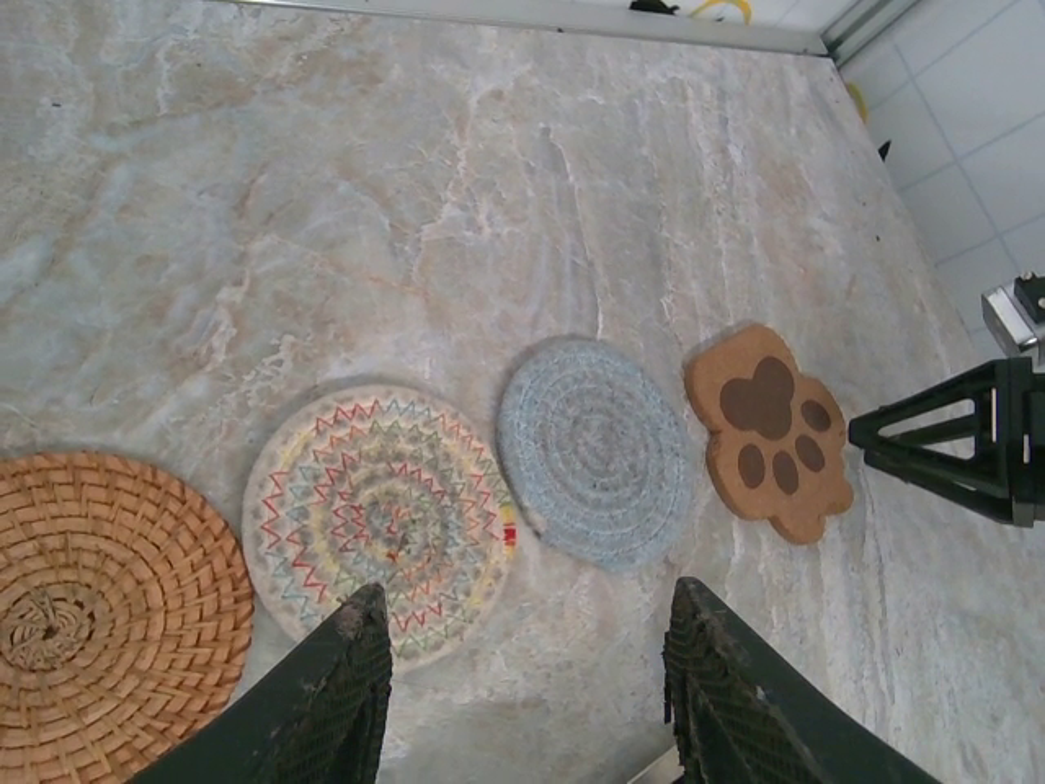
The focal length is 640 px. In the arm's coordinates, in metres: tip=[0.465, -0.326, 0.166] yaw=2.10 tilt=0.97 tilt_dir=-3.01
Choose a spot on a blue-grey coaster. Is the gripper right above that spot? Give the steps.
Blue-grey coaster: at (593, 445)
Spot straight below the gripper: (312, 636)
Offset right in the picture ≈ 0.118 m
Offset up in the picture ≈ 0.084 m
Picture right, in the arm's axes = (cos(yaw), sin(yaw)) = (cos(2.10), sin(2.10)) = (-0.505, 0.863)
Picture up, in the arm's axes = (-sin(yaw), cos(yaw)) = (-0.863, -0.505)
Move = offset right × picture right + offset up × picture up = 0.118 × (-0.505, 0.863) + 0.084 × (-0.863, -0.505) = (-0.132, 0.059) m
New position = tip + move = (0.465, -0.326) + (-0.132, 0.059) = (0.333, -0.267) m
Distance to move = √((-0.132)² + 0.059²) = 0.145 m
Lined up (within 0.02 m)? 0.145 ≥ 0.02, so no
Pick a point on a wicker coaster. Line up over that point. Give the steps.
Wicker coaster: at (376, 485)
Spot straight below the gripper: (312, 636)
Offset right in the picture ≈ 0.018 m
Offset up in the picture ≈ 0.054 m
Picture right, in the arm's axes = (cos(yaw), sin(yaw)) = (cos(2.10), sin(2.10)) = (-0.505, 0.863)
Picture up, in the arm's axes = (-sin(yaw), cos(yaw)) = (-0.863, -0.505)
Move = offset right × picture right + offset up × picture up = 0.018 × (-0.505, 0.863) + 0.054 × (-0.863, -0.505) = (-0.056, -0.012) m
New position = tip + move = (0.465, -0.326) + (-0.056, -0.012) = (0.409, -0.338) m
Distance to move = √((-0.056)² + (-0.012)²) = 0.057 m
Lined up before the move (within 0.02 m)? 0.057 ≥ 0.02, so no
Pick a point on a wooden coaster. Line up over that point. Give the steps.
Wooden coaster: at (774, 420)
Spot straight below the gripper: (312, 636)
Offset right in the picture ≈ 0.240 m
Offset up in the picture ≈ 0.116 m
Picture right, in the arm's axes = (cos(yaw), sin(yaw)) = (cos(2.10), sin(2.10)) = (-0.505, 0.863)
Picture up, in the arm's axes = (-sin(yaw), cos(yaw)) = (-0.863, -0.505)
Move = offset right × picture right + offset up × picture up = 0.240 × (-0.505, 0.863) + 0.116 × (-0.863, -0.505) = (-0.221, 0.149) m
New position = tip + move = (0.465, -0.326) + (-0.221, 0.149) = (0.244, -0.177) m
Distance to move = √((-0.221)² + 0.149²) = 0.267 m
Lined up before the move (within 0.02 m)? 0.267 ≥ 0.02, so no
